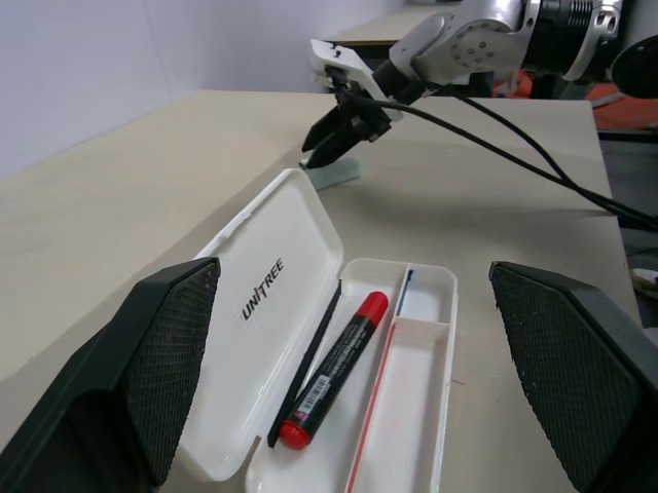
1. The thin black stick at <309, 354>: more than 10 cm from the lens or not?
Yes.
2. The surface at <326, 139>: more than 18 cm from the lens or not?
Yes.
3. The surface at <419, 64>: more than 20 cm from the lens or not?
Yes.
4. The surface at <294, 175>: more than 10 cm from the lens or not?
Yes.
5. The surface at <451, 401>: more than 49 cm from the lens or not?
No.
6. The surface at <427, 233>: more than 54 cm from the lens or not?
No.
